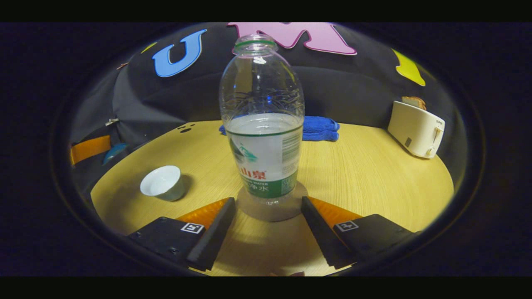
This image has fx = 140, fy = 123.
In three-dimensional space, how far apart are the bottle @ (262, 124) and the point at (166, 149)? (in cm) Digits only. 41.7
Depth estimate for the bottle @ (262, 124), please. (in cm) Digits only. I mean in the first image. 8.5
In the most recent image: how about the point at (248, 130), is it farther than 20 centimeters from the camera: no
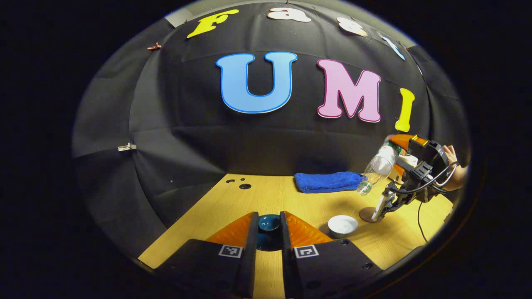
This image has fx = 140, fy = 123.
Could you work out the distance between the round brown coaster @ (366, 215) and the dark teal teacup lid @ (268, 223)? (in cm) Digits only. 39.6
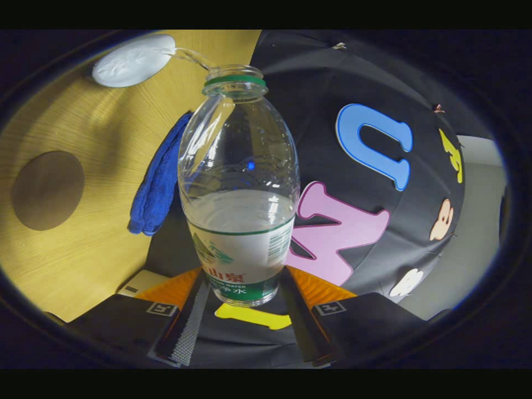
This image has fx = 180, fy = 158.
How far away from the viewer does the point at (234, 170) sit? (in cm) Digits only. 7.5
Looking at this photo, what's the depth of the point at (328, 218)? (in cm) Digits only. 49.3
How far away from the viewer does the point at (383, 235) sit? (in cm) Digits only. 48.3
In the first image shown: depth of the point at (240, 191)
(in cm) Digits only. 18.4
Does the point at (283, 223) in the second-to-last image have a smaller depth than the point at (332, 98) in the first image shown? yes
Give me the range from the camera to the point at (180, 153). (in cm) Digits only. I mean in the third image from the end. 31.5
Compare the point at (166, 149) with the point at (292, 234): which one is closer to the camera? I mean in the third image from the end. point at (292, 234)
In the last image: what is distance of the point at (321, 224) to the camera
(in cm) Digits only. 49.9
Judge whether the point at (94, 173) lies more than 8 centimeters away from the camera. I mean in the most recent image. yes
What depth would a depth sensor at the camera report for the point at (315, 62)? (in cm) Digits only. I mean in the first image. 30.2
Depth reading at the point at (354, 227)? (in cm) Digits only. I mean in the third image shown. 49.5
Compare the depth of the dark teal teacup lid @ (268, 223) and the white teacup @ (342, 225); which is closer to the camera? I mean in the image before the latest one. dark teal teacup lid
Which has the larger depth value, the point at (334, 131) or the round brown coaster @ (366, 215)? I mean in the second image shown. point at (334, 131)
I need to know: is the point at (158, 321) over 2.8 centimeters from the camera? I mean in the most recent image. yes
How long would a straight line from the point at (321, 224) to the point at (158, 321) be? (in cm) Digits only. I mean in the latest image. 49.7
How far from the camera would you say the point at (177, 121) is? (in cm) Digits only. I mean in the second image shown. 51.8
